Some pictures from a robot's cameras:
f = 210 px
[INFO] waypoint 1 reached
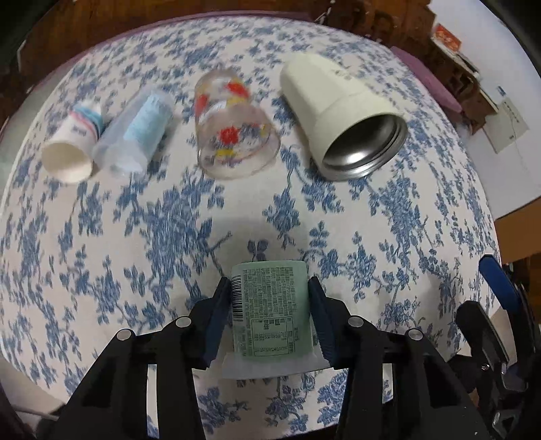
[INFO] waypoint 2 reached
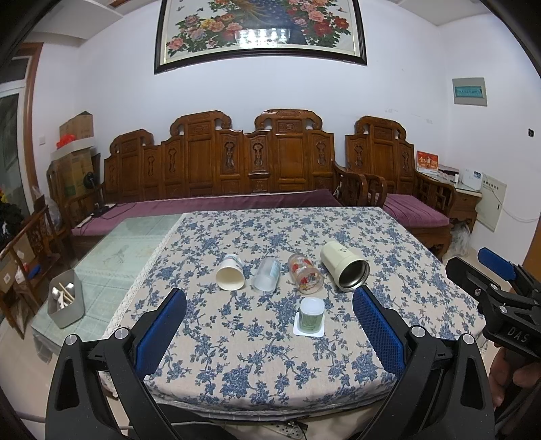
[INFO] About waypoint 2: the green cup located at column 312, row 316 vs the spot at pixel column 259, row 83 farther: The spot at pixel column 259, row 83
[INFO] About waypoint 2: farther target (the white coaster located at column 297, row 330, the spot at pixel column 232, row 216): The spot at pixel column 232, row 216
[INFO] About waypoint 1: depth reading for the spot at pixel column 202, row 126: 13.7 centimeters
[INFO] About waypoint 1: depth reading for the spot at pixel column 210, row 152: 18.4 centimeters
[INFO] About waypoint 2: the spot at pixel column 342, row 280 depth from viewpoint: 48.7 centimeters
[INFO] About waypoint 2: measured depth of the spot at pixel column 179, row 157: 152.1 centimeters
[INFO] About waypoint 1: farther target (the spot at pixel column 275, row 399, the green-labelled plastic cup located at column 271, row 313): The spot at pixel column 275, row 399
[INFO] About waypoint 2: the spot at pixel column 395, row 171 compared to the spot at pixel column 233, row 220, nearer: The spot at pixel column 233, row 220
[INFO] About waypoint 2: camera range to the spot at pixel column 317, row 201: 138.2 centimeters
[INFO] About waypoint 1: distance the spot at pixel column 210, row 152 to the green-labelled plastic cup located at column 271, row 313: 15.5 centimeters
